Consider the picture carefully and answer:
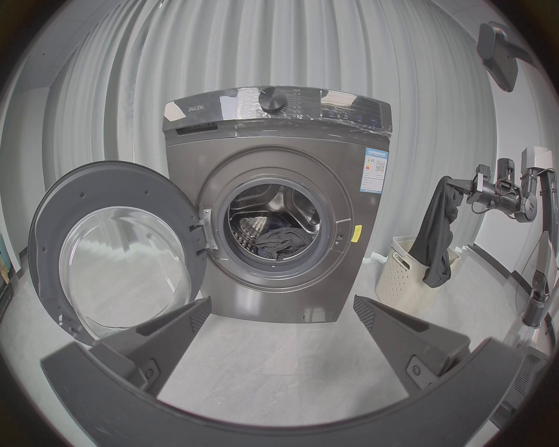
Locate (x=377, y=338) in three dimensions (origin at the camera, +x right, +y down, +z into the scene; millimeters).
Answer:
(57, 67, 64)

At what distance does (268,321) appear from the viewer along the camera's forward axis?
23.72 inches

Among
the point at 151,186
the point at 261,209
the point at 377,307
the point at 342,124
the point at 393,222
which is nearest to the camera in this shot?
the point at 377,307

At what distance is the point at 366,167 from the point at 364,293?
76.6 cm

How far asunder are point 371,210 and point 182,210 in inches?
19.40

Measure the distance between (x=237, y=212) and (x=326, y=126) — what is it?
1.836 ft

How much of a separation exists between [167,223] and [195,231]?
82mm

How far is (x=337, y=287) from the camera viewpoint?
1.631 ft

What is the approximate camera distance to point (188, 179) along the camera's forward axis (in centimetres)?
36.6

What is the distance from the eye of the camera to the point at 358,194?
362mm

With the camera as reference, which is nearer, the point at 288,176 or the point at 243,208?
the point at 288,176

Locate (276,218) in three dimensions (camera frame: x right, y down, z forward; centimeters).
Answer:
(-1.5, -1.7, 72.7)

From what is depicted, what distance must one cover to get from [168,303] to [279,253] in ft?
1.28

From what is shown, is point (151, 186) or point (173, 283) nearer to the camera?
point (151, 186)

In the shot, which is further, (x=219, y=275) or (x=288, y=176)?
(x=219, y=275)

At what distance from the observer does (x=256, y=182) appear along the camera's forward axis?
0.36 m

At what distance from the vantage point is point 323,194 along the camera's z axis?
1.241 feet

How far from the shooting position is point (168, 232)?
30.6 centimetres

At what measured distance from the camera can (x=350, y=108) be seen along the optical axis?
275mm

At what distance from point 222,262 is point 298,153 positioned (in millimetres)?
405

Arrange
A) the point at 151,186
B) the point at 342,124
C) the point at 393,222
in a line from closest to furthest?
the point at 151,186
the point at 342,124
the point at 393,222

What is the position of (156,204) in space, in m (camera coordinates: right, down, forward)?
(-0.265, -0.039, 0.269)

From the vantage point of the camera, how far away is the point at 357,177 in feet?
1.13
